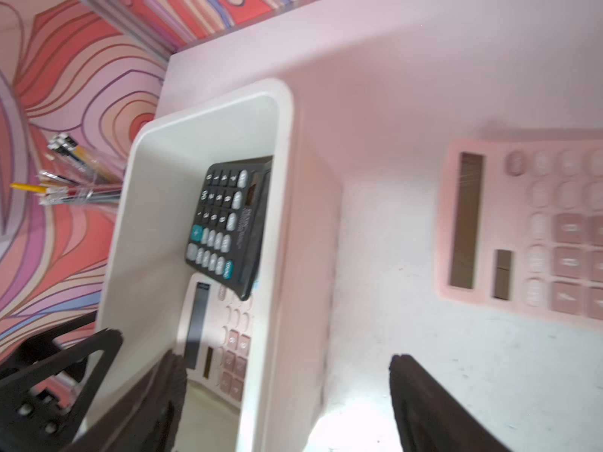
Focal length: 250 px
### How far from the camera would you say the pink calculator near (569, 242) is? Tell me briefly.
The z-distance from the camera to the pink calculator near (569, 242) is 7.1 inches.

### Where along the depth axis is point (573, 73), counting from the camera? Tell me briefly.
From the viewpoint of this photo, point (573, 73) is 8.2 inches away.

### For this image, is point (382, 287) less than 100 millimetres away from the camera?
no

